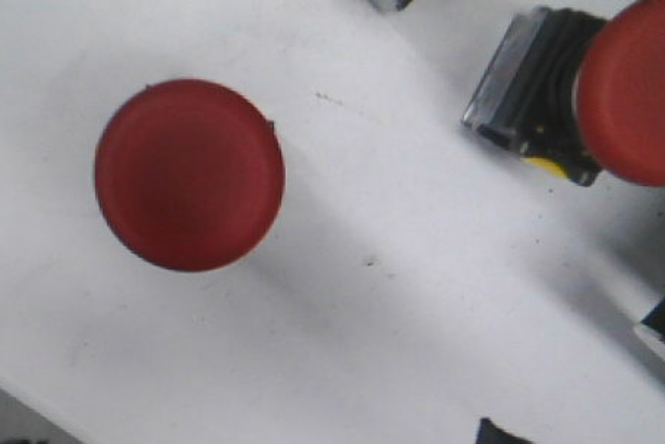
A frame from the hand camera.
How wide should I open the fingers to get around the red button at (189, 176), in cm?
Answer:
3.7 centimetres
